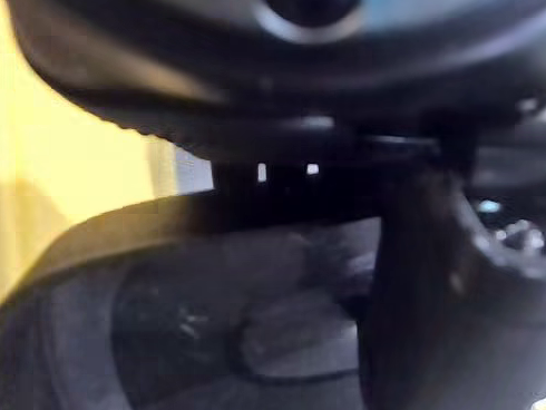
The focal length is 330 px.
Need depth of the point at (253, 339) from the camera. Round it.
4 in.
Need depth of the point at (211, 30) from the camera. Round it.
2 in.
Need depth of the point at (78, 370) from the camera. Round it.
4 in.
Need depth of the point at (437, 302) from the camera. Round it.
2 in.
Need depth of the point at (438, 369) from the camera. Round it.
2 in.
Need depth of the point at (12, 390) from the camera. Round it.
4 in.
